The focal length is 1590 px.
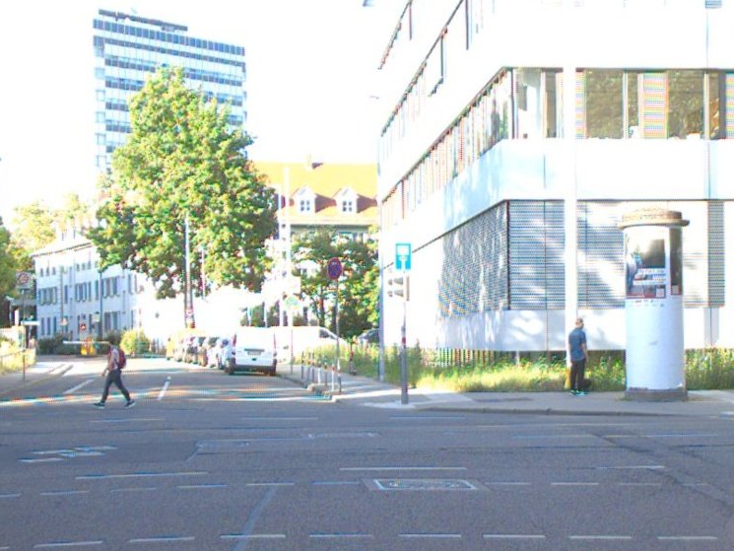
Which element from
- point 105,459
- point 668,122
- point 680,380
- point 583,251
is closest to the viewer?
point 105,459

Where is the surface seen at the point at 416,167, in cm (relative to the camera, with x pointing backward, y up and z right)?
(-7444, 481, 232)

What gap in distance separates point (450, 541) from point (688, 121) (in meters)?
41.8

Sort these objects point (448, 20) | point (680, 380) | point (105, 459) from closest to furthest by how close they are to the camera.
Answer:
point (105, 459) < point (680, 380) < point (448, 20)

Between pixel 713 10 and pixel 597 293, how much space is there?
8846mm

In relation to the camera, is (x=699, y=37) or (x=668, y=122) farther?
(x=668, y=122)

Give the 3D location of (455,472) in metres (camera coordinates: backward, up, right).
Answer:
(-17.71, -2.10, 0.99)

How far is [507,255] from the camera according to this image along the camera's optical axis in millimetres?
47370

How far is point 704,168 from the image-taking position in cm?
4734

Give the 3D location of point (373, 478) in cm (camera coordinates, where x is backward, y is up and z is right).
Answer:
(-1712, -208, 7)

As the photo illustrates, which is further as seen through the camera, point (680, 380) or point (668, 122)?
point (668, 122)

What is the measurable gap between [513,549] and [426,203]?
60467 mm

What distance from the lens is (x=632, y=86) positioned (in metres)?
52.3

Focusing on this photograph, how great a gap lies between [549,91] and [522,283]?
7.96 metres

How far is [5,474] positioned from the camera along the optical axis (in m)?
19.1

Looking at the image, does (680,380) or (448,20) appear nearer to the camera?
(680,380)

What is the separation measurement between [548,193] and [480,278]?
6.96 meters

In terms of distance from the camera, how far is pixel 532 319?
46.9 metres

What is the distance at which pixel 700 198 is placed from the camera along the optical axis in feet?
156

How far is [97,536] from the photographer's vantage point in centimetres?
1294

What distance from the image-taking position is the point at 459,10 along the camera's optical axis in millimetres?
58108

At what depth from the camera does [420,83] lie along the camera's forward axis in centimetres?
7234

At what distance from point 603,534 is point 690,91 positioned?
1658 inches
